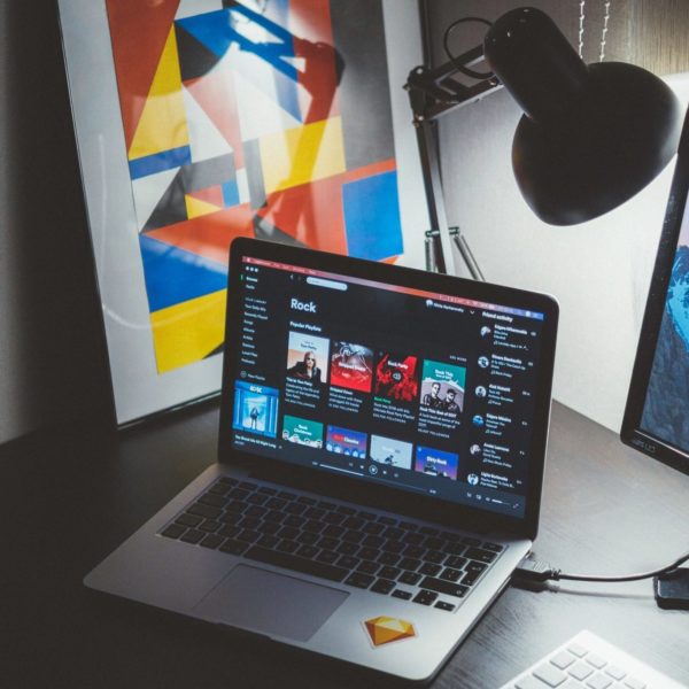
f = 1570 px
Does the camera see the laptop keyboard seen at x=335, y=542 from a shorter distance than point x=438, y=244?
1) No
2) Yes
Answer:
2
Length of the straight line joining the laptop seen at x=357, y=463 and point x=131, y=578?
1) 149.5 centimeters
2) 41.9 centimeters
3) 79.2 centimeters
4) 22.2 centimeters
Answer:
4
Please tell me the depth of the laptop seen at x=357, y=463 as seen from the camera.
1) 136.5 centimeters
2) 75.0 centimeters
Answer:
1
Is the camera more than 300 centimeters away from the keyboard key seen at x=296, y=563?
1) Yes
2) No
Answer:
2
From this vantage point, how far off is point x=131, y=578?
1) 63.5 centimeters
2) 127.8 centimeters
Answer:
2
